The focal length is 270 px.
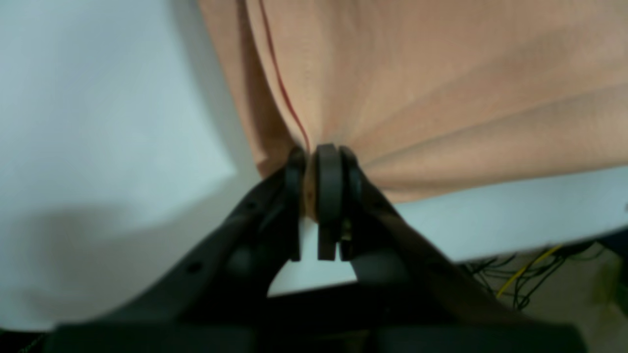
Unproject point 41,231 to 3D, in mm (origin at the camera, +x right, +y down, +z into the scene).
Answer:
(-181, 34, 170)

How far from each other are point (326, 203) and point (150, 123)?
101mm

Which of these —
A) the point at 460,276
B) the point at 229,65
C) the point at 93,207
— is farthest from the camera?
the point at 93,207

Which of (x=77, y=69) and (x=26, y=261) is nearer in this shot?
(x=77, y=69)

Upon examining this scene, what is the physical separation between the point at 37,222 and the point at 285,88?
7.44 inches

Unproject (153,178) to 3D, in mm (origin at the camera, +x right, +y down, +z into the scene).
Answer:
(-87, 0, 139)

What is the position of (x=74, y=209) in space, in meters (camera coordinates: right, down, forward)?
(-0.147, 0.018, 0.158)

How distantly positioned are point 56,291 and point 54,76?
0.151 m

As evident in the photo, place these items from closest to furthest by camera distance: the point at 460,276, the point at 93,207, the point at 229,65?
the point at 460,276
the point at 229,65
the point at 93,207

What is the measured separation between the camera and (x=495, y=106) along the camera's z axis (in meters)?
0.128

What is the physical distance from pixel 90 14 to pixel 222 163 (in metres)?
0.092

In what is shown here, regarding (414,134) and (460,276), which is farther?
(414,134)

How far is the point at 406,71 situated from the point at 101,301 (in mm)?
236

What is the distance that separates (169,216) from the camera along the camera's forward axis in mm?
144

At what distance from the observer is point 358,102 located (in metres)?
0.120

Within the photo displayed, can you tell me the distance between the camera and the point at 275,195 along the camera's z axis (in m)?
0.092

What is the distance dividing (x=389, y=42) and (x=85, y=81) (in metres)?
0.150

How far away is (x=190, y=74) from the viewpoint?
119 mm

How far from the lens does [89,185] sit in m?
0.150

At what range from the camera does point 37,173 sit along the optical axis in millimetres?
156

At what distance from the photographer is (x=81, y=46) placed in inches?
5.03

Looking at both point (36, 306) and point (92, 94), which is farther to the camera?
point (36, 306)

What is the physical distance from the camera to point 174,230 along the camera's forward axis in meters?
0.146
